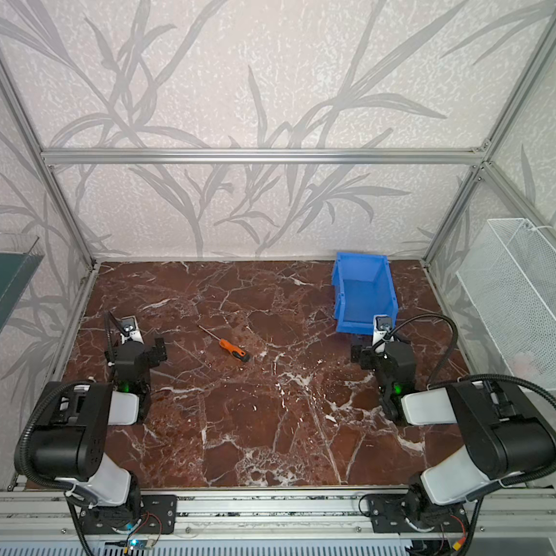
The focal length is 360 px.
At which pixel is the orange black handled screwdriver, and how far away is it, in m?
(235, 351), 0.981 m
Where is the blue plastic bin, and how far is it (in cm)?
(363, 289), 114.8 cm
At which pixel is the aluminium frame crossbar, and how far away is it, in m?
(471, 156), 0.960 m
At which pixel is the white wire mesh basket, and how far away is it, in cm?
(544, 325), 65.6 cm
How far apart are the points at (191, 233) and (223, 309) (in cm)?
28.7
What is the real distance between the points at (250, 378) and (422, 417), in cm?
43.8
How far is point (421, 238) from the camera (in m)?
1.223
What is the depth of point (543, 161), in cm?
81.3
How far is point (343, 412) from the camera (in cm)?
89.9
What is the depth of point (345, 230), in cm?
120.0
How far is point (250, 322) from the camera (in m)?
1.072
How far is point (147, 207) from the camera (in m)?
1.111
